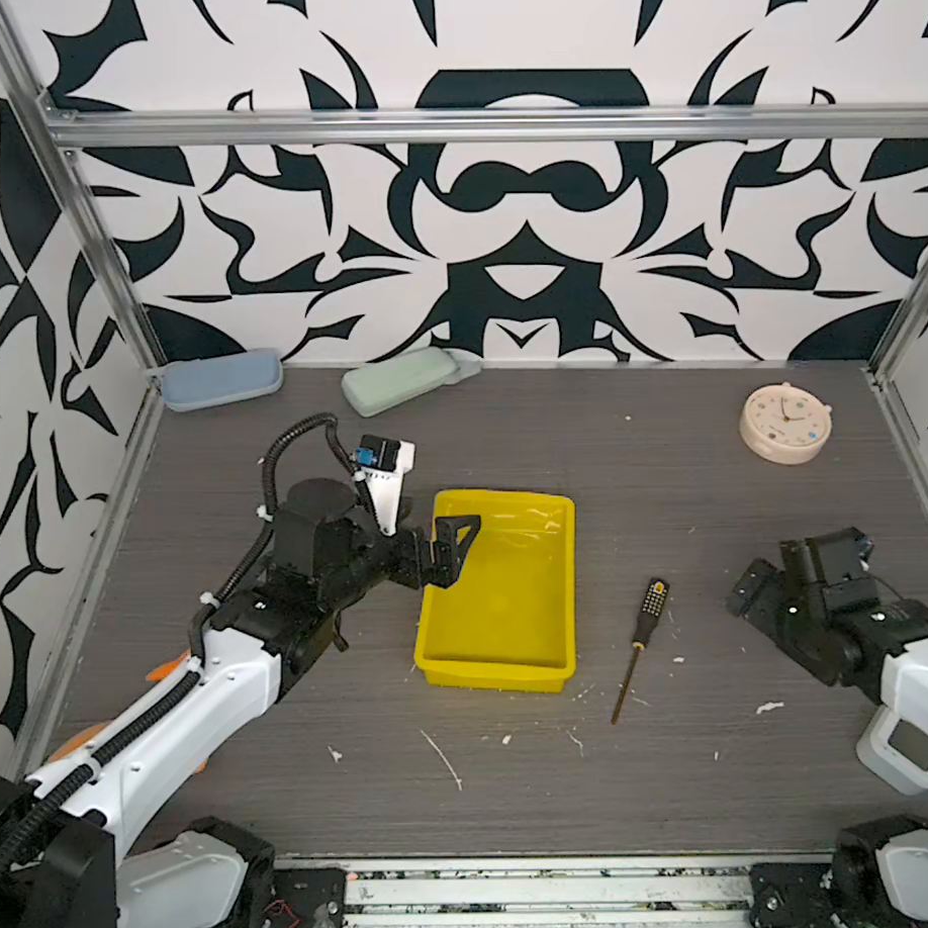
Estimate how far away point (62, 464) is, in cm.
101.8
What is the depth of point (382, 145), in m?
0.990
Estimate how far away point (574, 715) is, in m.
0.886
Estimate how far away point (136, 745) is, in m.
0.477
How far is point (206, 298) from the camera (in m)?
1.187
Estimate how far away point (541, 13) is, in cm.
86.9
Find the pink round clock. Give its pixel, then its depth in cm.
(787, 423), 112.9 cm
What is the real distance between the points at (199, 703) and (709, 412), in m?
0.868
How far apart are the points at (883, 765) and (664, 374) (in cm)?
65.1
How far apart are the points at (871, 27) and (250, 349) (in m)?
0.966
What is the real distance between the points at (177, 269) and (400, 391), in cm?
37.5
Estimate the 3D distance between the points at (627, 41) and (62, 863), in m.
0.935
